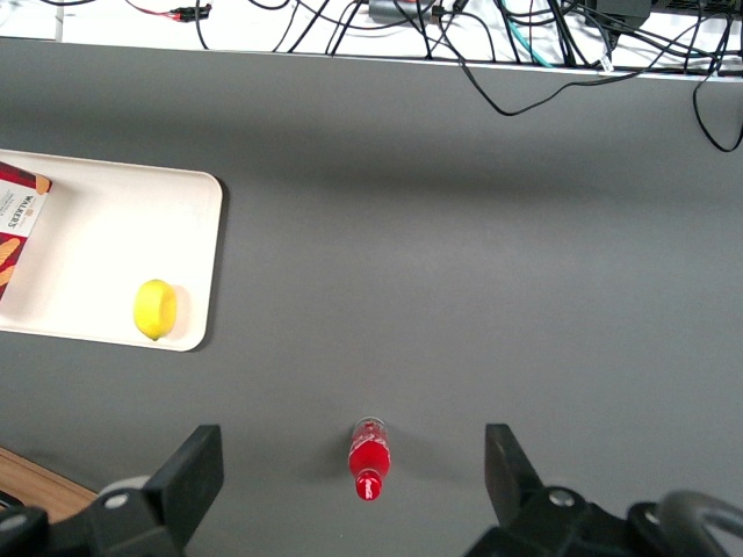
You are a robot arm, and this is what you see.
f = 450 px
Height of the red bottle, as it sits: 0.19 m
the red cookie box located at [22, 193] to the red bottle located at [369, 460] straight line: 0.61 m
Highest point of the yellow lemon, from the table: 0.05 m
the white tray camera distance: 0.67 m
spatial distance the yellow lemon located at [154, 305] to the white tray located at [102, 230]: 0.16 m
